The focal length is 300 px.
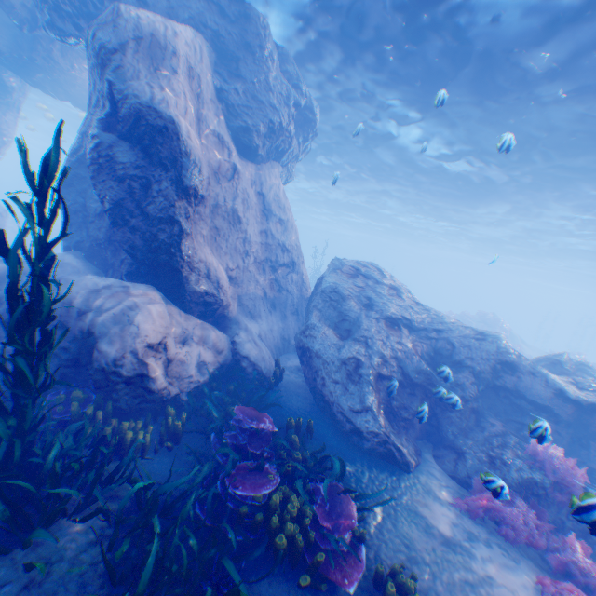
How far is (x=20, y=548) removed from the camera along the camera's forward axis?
3.32 metres

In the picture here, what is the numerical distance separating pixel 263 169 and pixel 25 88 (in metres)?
16.0

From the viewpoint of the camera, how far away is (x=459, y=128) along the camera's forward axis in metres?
13.9

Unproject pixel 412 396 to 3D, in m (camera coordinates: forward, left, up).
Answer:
(8.55, -3.27, -2.82)

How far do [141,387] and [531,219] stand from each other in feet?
95.8

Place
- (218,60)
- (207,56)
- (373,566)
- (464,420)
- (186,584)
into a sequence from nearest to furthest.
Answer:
(186,584) < (373,566) < (464,420) < (207,56) < (218,60)

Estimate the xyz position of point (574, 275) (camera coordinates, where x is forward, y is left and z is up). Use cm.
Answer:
(4238, -3926, 324)

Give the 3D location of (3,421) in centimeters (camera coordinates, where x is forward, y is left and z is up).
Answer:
(370, 366, -153)

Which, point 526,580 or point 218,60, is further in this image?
point 218,60

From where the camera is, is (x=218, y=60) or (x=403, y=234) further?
(x=403, y=234)

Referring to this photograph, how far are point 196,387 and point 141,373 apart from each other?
5.28 ft

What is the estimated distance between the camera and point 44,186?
358cm

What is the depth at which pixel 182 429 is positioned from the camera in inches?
246

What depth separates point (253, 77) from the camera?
34.6ft

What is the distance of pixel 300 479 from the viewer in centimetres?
512

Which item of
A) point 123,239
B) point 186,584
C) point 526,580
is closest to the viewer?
point 186,584

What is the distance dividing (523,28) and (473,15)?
4.70ft

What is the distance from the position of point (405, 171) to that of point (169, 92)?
17991mm

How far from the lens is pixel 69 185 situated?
380 inches

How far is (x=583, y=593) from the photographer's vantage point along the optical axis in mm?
5039

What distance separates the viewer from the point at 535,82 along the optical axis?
394 inches

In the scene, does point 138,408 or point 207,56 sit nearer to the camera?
point 138,408

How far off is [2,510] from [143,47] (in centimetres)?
930
